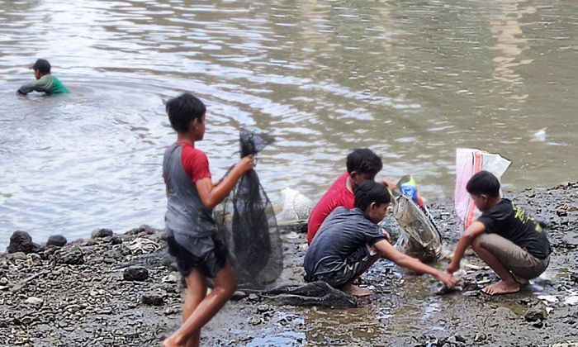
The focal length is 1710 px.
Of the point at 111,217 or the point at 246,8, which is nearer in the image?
the point at 111,217

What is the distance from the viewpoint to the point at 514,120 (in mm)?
25187

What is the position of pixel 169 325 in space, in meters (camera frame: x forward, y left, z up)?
(10.47, 0.73, -0.93)

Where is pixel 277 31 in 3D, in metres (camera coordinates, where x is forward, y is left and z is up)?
(41.50, 0.27, 3.43)

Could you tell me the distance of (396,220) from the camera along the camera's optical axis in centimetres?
1223

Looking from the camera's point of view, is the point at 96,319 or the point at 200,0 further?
the point at 200,0

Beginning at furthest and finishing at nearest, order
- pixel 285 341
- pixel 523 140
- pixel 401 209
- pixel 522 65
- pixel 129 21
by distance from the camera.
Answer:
pixel 129 21, pixel 522 65, pixel 523 140, pixel 401 209, pixel 285 341

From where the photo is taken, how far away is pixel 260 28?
42.5 metres

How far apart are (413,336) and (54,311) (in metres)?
2.47

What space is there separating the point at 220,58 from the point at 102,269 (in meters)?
21.7

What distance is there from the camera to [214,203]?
866 cm

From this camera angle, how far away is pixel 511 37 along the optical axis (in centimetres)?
3994

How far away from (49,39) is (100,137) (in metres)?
15.6

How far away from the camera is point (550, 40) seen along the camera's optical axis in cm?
3866

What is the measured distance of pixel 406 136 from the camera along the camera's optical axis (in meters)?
23.4

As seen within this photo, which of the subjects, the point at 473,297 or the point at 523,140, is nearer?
the point at 473,297

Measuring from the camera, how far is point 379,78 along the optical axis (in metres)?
31.0

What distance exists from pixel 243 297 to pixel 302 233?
3.46 m

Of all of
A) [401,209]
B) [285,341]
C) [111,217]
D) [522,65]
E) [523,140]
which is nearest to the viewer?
[285,341]

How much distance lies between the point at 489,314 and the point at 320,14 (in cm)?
3727

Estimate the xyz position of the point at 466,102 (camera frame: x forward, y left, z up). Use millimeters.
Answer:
(27281, -2833, 1124)

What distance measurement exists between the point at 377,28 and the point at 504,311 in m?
32.1

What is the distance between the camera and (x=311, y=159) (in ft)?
70.4
